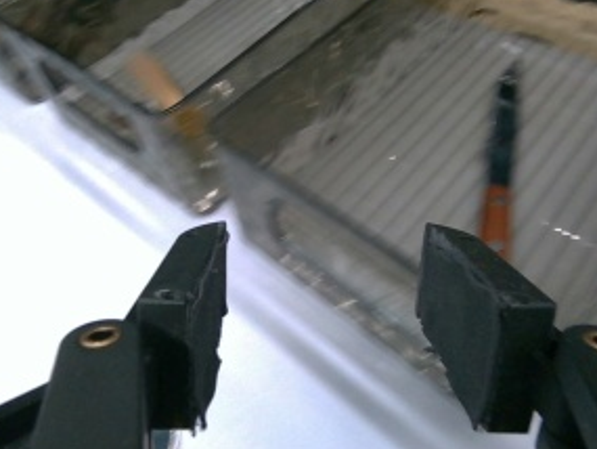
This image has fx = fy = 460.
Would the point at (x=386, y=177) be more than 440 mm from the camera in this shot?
No
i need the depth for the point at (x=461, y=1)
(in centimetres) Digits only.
32.0
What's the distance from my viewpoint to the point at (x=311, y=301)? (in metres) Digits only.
0.217
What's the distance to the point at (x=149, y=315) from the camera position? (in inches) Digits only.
2.7
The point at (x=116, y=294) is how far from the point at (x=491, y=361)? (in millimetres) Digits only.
196
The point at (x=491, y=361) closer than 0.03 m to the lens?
No
